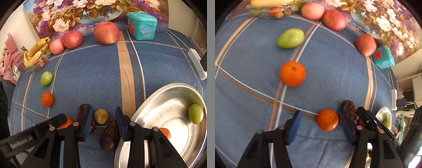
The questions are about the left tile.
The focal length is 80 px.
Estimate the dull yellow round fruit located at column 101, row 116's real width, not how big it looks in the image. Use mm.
26 millimeters.
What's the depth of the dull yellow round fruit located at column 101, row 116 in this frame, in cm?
12.6 centimeters.
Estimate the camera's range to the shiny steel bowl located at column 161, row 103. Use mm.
115 millimeters.
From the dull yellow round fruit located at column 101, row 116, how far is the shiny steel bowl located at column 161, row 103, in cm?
11.3 centimeters.
